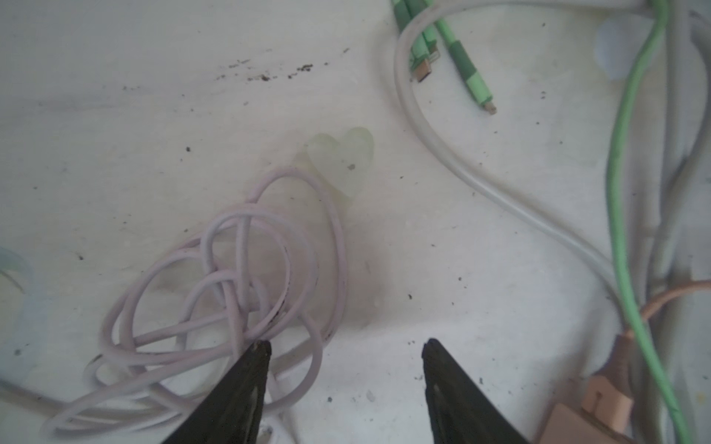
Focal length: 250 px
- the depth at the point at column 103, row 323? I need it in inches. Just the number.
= 4.5
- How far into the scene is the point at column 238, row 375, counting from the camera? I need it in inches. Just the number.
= 3.0
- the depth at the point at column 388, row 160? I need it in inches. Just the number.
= 5.0
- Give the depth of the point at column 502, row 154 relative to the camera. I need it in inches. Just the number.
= 5.0
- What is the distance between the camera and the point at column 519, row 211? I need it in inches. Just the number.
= 4.9
